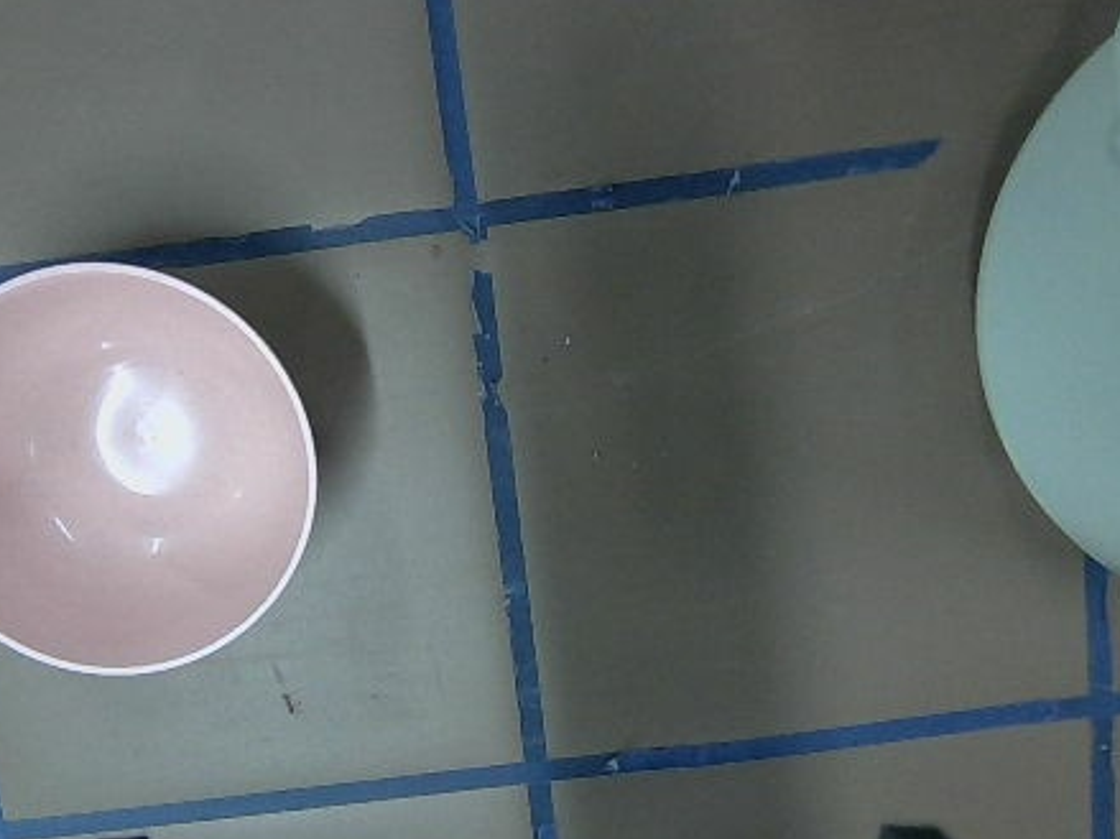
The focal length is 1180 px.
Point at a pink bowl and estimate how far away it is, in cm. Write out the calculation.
Location: (110, 467)
Endpoints: (105, 266), (105, 671)
Apparent span = 671 - 266 = 405 px
Real span ~ 14.8 cm
Depth = focal length * real span / apparent span = 1180 * 14.8 / 405 = 43.1 cm
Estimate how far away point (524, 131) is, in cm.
45.9
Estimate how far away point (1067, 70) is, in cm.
45.1
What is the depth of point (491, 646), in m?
0.498
